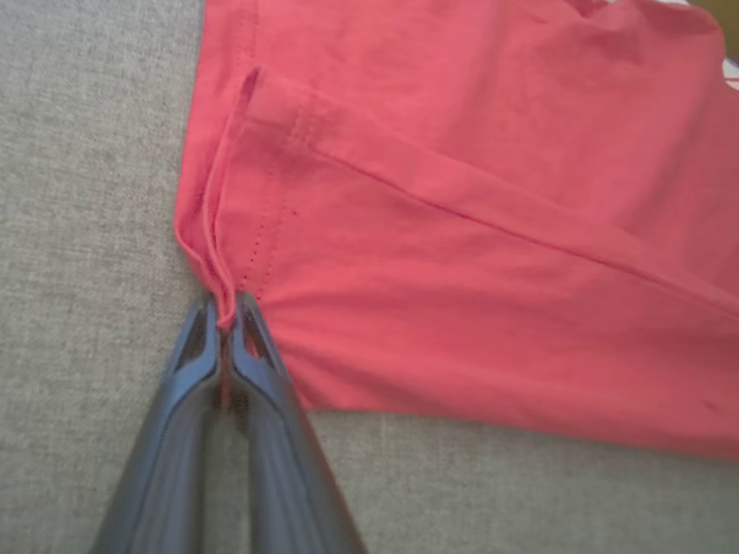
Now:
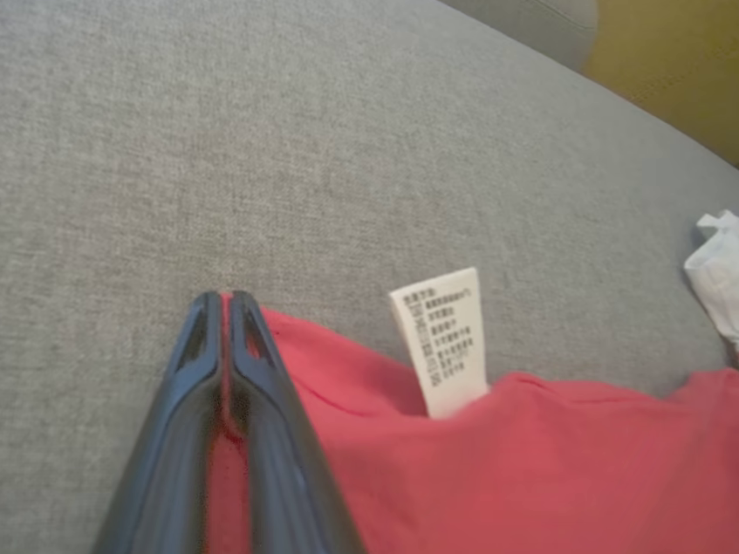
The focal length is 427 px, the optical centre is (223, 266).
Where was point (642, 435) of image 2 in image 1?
out of view
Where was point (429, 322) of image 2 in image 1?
out of view
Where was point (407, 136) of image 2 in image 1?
out of view
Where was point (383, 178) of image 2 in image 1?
out of view
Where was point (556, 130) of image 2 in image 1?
out of view
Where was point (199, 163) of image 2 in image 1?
out of view
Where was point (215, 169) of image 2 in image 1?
out of view
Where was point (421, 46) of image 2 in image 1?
out of view
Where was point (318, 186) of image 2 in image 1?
out of view
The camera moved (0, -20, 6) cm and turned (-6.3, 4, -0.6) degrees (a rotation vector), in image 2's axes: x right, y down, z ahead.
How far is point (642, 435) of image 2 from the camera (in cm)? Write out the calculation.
Same point in image 1: out of view, so can't triangulate
Estimated depth ≈ 12.2 cm
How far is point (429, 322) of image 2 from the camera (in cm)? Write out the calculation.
Same point in image 1: out of view, so can't triangulate
Estimated depth ≈ 9.6 cm
